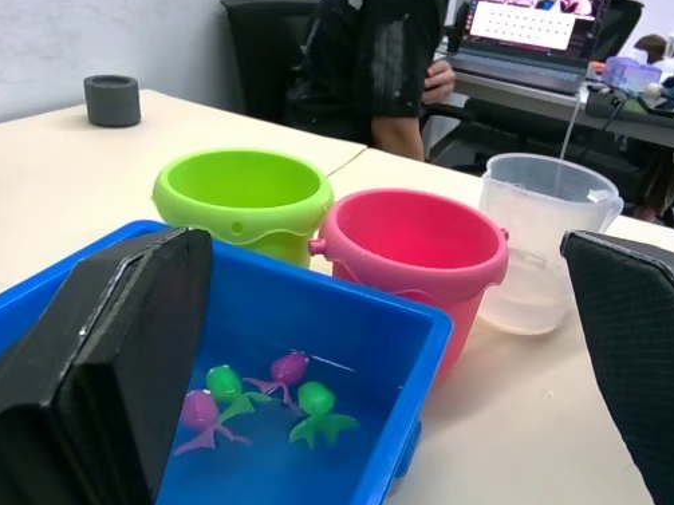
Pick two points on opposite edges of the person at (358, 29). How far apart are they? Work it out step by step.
Physical size ~ 24.0 cm
Endpoints: (314, 17), (436, 50)
Apparent size = sqrt((436 - 314)**2 + (50 - 17)**2) = 126 px
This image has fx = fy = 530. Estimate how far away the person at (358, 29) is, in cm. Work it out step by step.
Depth = focal length * physical size / apparent size = 530 * 24.0 / 126 = 101.0 cm
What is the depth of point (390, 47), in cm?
93.4
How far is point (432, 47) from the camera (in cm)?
96.5
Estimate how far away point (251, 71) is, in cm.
100.7
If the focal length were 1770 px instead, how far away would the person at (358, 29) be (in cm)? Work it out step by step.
Depth = focal length * physical size / apparent size = 1770 * 24.0 / 126 = 337.1 cm
